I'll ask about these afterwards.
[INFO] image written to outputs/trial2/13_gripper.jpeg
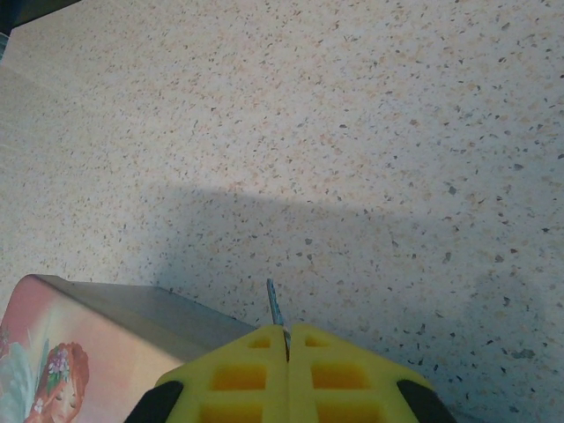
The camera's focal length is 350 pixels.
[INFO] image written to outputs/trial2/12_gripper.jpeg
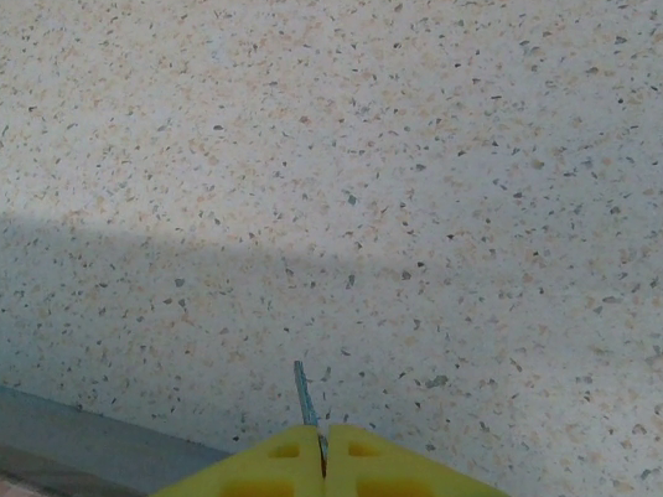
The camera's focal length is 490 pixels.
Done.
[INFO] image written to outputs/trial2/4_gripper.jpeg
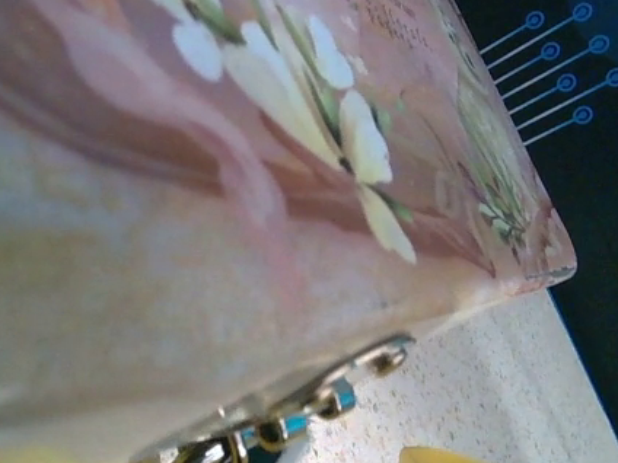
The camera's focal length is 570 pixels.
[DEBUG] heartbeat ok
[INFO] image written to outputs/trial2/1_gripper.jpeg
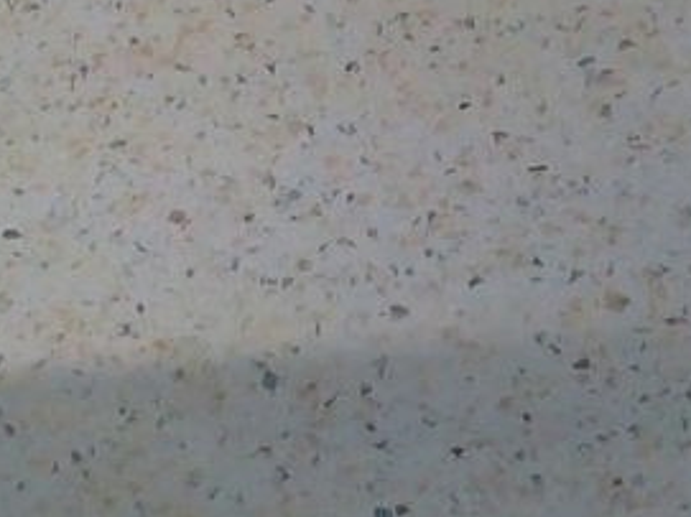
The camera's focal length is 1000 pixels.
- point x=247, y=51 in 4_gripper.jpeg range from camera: 6.9 cm
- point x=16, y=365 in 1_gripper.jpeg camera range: 21.3 cm
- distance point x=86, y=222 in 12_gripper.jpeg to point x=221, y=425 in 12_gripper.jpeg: 11.3 cm
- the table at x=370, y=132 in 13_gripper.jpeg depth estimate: 19.2 cm
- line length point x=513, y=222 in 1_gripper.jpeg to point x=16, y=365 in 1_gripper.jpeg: 10.7 cm
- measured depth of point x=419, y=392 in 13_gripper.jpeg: 5.9 cm
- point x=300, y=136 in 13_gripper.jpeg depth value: 21.5 cm
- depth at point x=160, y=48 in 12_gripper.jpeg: 23.5 cm
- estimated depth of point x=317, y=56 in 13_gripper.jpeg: 22.3 cm
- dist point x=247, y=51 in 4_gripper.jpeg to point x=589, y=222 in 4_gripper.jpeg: 59.4 cm
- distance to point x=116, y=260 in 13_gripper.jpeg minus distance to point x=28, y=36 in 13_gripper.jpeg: -22.5 cm
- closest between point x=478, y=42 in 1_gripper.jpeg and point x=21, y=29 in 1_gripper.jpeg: point x=478, y=42 in 1_gripper.jpeg
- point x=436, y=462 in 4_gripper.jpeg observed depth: 8.2 cm
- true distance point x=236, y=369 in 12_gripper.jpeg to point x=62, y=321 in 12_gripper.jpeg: 8.7 cm
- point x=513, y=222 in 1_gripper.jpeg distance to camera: 19.0 cm
